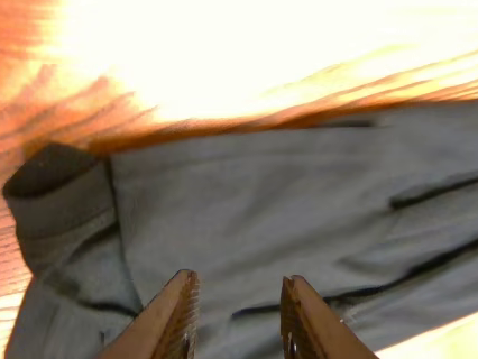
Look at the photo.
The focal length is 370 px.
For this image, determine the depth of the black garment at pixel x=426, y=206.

0.278 m.

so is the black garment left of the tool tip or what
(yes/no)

No.

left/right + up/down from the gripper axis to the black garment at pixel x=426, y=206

0.141 m right; 0.083 m down.

